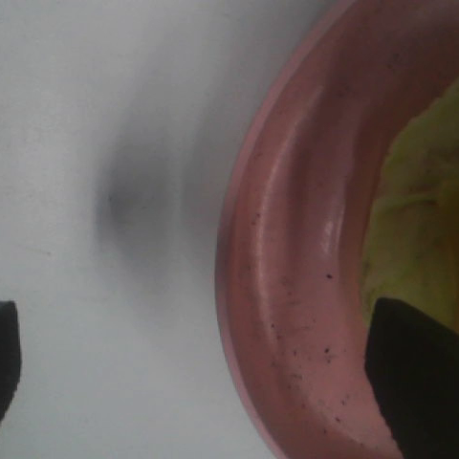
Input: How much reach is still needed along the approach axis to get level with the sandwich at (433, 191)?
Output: Roughly 1.4 inches ahead of the tips.
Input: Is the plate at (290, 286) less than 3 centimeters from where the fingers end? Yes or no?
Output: no
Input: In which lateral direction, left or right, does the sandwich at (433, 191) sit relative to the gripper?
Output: Right, as far as I can tell.
